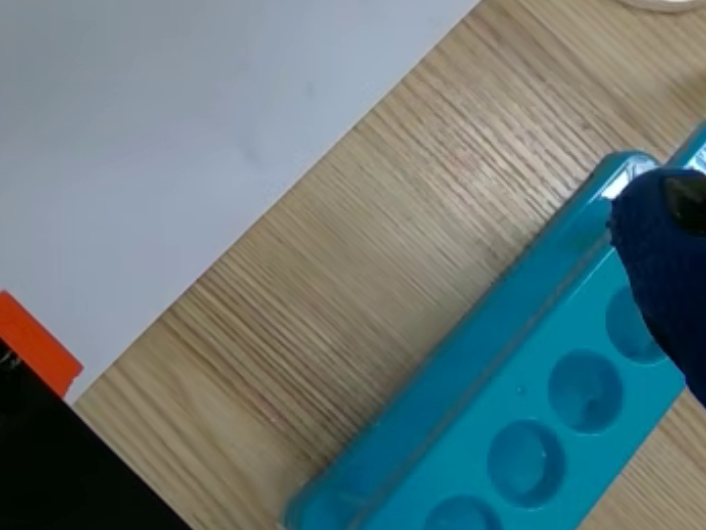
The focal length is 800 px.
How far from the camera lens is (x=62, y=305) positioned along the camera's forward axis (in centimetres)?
25.1

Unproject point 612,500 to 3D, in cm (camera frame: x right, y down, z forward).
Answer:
(8.5, 7.7, 26.9)

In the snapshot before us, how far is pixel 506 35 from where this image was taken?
28.4 cm

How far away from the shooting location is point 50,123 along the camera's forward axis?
0.256 meters

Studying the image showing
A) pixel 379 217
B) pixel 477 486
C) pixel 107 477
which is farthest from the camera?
pixel 379 217

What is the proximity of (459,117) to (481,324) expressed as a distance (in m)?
0.073

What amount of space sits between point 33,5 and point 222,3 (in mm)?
62

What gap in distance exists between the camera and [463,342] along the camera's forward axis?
0.255 m

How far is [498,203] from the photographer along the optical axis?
0.276 meters

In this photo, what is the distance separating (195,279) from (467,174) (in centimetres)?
9.8

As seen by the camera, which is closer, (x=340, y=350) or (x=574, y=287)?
(x=574, y=287)

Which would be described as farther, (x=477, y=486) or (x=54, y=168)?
(x=54, y=168)

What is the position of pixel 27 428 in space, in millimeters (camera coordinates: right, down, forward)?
(-96, 48, 244)

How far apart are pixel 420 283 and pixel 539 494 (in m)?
0.083

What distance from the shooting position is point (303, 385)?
0.851 feet

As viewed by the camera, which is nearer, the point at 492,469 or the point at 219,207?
the point at 492,469

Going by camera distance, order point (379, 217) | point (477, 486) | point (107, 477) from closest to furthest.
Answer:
point (477, 486), point (107, 477), point (379, 217)

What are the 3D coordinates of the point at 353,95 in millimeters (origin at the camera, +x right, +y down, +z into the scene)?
(0, -59, 273)

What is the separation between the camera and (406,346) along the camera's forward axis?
0.872ft

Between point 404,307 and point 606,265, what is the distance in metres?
0.074

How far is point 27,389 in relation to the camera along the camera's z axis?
0.245m

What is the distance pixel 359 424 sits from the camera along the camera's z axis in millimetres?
261

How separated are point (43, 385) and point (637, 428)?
6.73 inches
